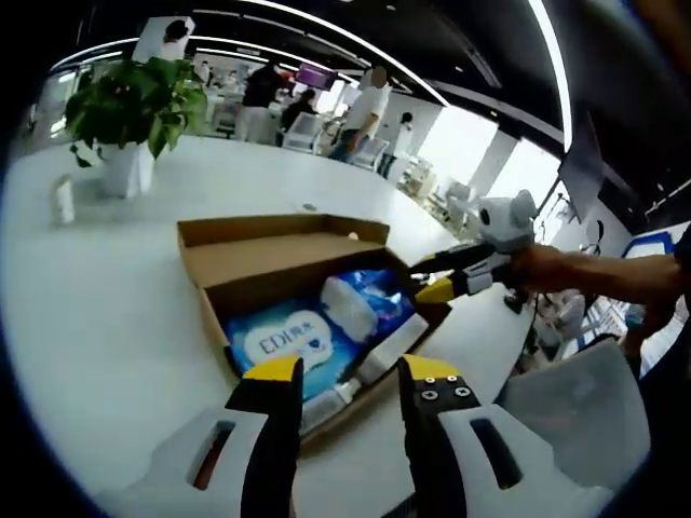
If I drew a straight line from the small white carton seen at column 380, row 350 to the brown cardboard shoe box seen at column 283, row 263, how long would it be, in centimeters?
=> 15 cm
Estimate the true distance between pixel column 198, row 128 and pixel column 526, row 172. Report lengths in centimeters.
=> 527 cm
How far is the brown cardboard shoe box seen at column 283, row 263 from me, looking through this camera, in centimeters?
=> 25 cm
